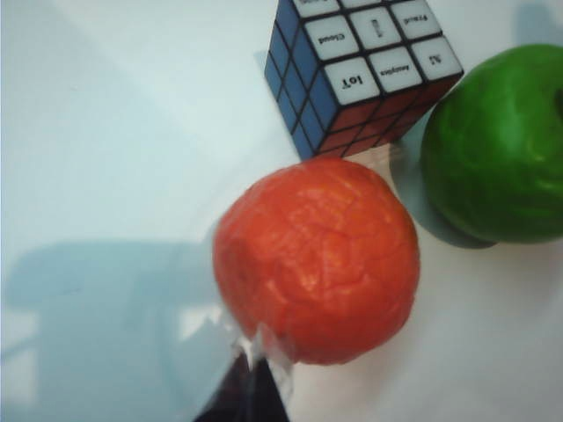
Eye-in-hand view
A grasp on the orange fruit at (317, 258) requires a jaw opening of about 6.7 cm.
Going straight from the cube at (360, 67) to the orange fruit at (317, 258) covers 7.8 cm.
From where the picture was taken, the cube at (360, 67) is about 14.8 cm away.
